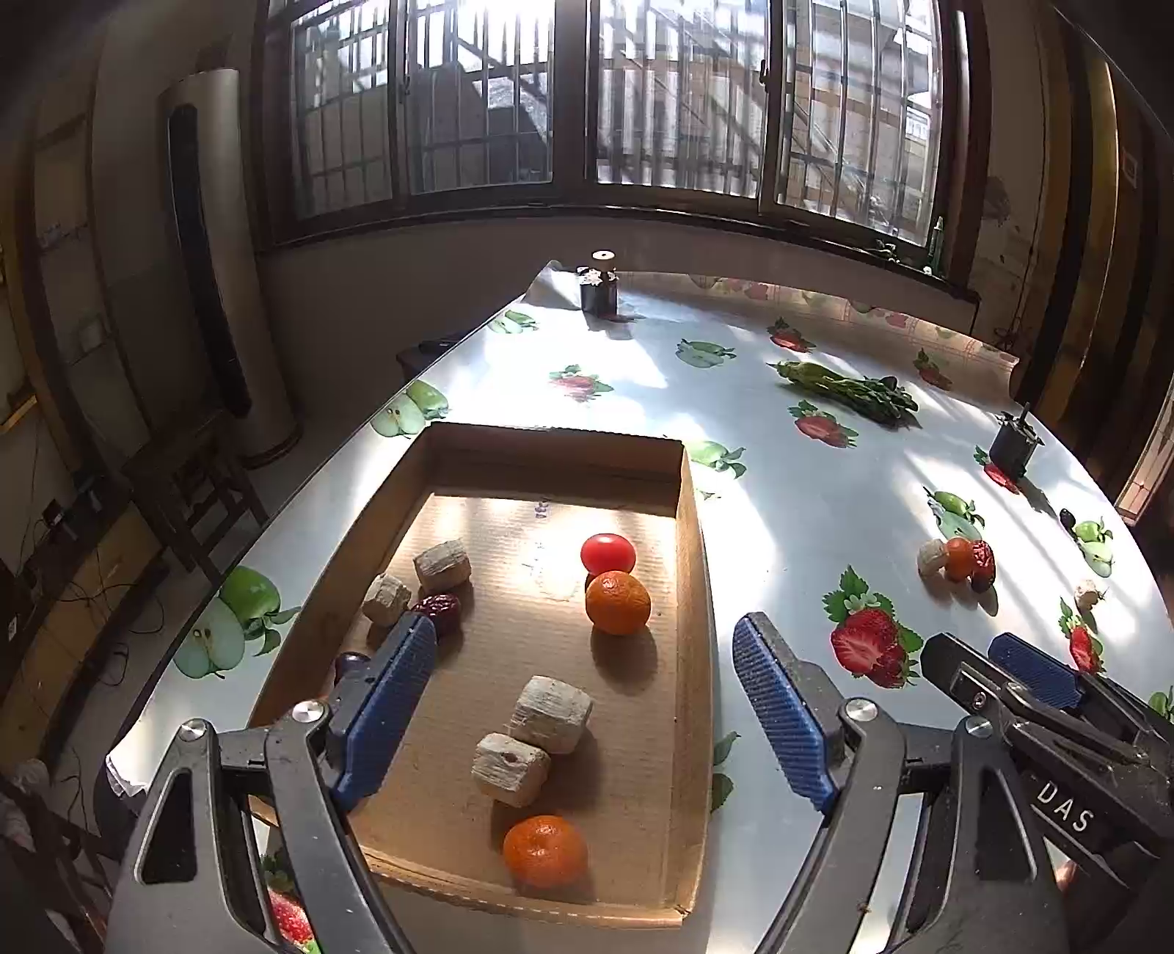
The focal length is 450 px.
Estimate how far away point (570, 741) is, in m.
0.175
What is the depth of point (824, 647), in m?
0.235
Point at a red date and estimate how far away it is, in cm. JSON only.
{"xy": [439, 610], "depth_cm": 23.2}
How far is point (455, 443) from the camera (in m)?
0.350
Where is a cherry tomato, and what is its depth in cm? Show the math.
Location: (607, 552)
Opposite edges: (580, 557), (635, 550)
Size in pixels = sqrt((635 - 580)^2 + (557 - 550)^2) = 55 px
Actual size ≈ 3.2 cm
Distance = focal length * actual size / size in pixels = 450 * 3.2 / 55 = 26.2 cm
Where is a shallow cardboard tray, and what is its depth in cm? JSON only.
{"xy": [694, 588], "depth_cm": 23.9}
